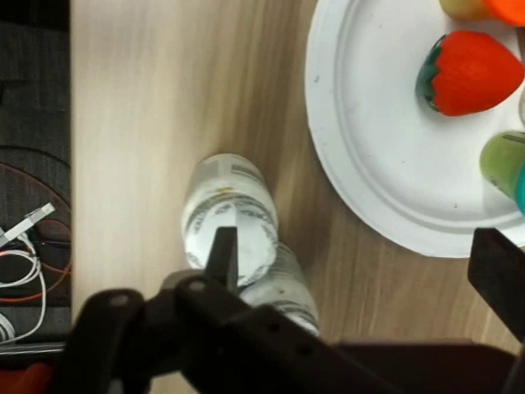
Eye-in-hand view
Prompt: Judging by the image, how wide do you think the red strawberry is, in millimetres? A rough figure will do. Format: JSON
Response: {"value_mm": 41}

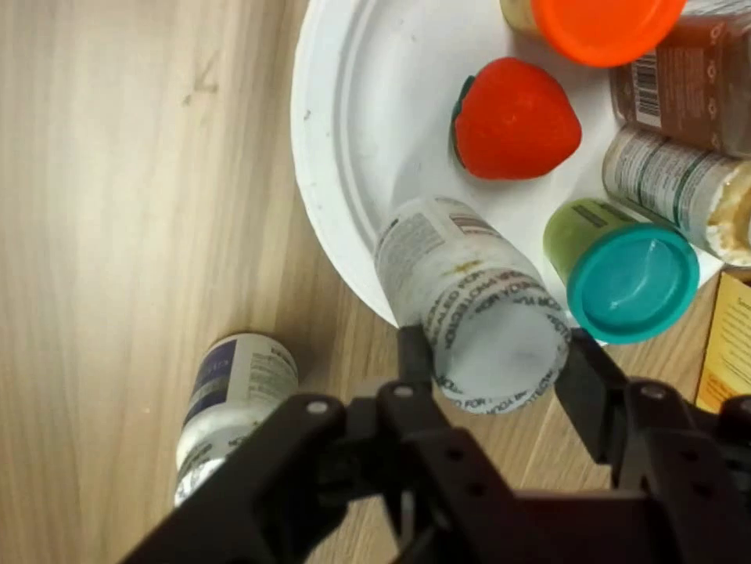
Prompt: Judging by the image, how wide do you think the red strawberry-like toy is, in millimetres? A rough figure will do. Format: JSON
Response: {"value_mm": 43}

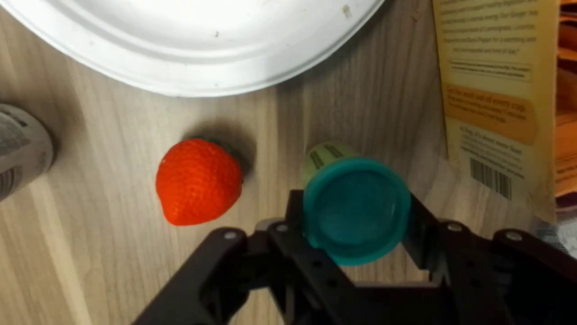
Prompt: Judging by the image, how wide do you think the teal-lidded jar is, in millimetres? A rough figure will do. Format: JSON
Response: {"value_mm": 48}

